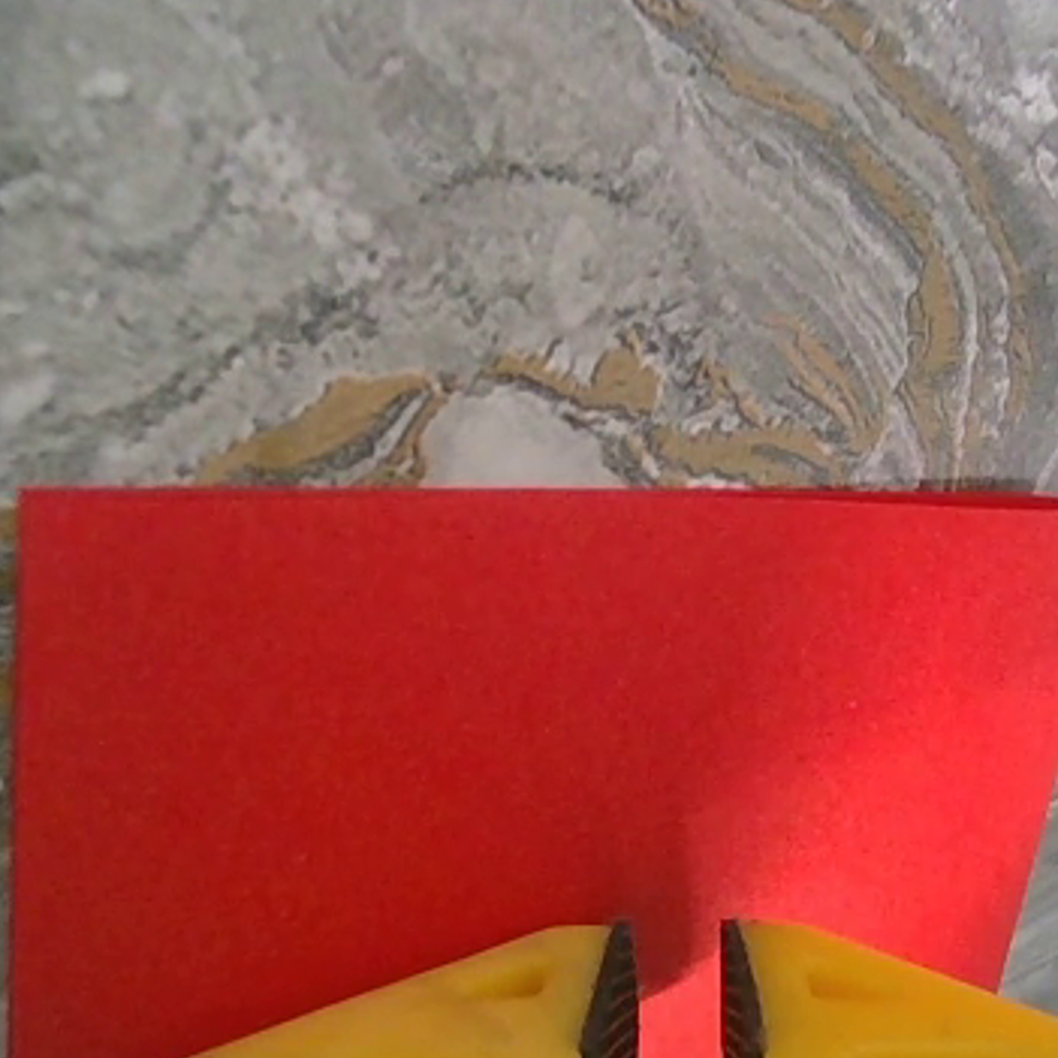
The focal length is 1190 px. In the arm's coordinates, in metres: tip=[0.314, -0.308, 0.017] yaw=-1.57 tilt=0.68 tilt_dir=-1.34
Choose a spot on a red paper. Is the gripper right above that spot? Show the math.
Red paper: at (351, 736)
Where the gripper would land: (652, 969)
Offset right in the picture ≈ -0.024 m
Offset up in the picture ≈ 0.028 m
Picture right, in the arm's axes = (cos(yaw), sin(yaw)) = (cos(-1.57), sin(-1.57)) = (0.001, -1.000)
Picture up, in the arm's axes = (-sin(yaw), cos(yaw)) = (1.000, 0.001)
Move = offset right · picture right + offset up · picture up = -0.024 · (0.001, -1.000) + 0.028 · (1.000, 0.001) = (0.028, 0.024) m
Goal = tip + move = (0.314, -0.308) + (0.028, 0.024) = (0.342, -0.284) m
Length of the move = √(0.028² + 0.024²) = 0.037 m
Lined up (within 0.02 m)? 0.037 ≥ 0.02, so no
